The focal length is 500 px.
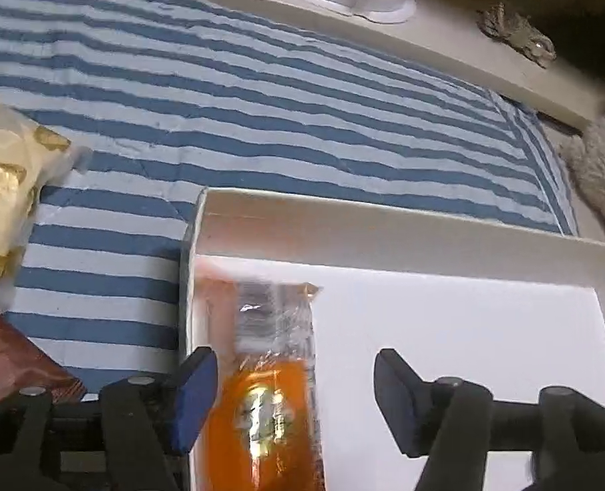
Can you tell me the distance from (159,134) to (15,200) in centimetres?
9.2

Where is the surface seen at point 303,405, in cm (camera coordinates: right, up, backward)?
(0.0, -6.1, -18.4)

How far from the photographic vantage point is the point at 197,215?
0.184 m

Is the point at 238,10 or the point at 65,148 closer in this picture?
the point at 65,148

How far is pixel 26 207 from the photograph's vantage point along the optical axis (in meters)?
0.183

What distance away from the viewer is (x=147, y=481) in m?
0.065

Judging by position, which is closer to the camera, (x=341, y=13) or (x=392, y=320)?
(x=392, y=320)

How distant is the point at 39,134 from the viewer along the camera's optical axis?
7.60 inches

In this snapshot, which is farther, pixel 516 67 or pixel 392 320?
pixel 516 67

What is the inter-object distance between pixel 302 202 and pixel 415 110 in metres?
0.188

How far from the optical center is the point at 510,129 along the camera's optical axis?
40.6cm

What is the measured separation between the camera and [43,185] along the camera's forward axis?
0.641ft

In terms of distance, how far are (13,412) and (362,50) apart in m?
0.363

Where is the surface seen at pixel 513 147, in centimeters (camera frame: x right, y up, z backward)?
(17.7, 8.2, -38.6)

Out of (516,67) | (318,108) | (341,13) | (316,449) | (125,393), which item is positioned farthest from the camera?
(516,67)

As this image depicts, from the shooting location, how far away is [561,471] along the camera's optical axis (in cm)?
6.3

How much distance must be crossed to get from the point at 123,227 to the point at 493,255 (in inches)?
7.96

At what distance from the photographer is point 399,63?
387mm

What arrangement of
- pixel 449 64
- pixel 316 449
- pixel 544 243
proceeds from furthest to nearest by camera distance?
pixel 449 64, pixel 544 243, pixel 316 449

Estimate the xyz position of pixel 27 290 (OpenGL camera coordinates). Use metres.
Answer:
(-0.114, -0.019, -0.185)

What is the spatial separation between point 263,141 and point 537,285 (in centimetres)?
20.5

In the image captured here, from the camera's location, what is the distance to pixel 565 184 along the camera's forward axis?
1.321 feet

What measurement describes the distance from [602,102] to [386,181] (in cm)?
45.0
